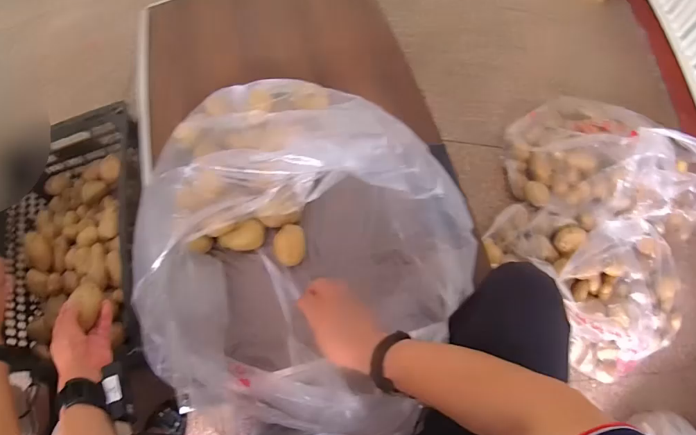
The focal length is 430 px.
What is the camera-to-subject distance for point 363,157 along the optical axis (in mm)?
551

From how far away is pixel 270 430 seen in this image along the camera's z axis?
60.2cm

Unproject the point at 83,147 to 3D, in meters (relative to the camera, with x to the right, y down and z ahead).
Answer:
(-0.595, -0.170, 0.823)

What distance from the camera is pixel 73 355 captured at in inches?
16.91

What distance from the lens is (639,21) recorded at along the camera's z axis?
1.42 metres

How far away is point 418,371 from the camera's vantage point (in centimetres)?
45.1

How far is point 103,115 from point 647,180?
120.7 cm

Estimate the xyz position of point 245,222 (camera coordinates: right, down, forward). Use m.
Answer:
(-0.159, 0.007, 0.650)

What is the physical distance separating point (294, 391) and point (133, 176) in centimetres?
57.6

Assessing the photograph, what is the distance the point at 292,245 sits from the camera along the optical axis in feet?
2.16

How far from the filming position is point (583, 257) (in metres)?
0.86

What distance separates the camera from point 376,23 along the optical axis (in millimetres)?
844

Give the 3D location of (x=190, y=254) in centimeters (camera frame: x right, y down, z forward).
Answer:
(-23.6, 5.2, 60.7)

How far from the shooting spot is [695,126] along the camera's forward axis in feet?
3.69

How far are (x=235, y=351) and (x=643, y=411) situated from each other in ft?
3.45
